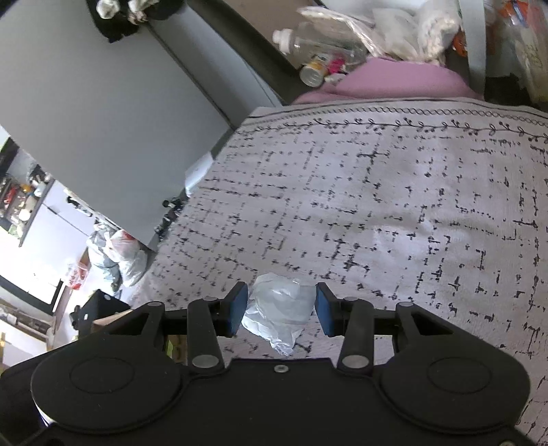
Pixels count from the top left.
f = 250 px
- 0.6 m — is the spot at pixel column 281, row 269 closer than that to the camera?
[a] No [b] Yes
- [b]
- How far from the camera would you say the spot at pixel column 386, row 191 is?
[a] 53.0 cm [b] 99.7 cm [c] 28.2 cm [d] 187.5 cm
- [c]
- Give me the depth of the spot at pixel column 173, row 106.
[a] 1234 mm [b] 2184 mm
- [a]
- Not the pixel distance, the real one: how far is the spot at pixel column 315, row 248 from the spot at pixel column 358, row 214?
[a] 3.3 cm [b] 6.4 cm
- [b]
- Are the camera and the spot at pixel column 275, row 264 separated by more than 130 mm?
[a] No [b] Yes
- [b]
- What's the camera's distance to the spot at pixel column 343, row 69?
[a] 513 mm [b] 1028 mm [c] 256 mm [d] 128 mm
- [a]
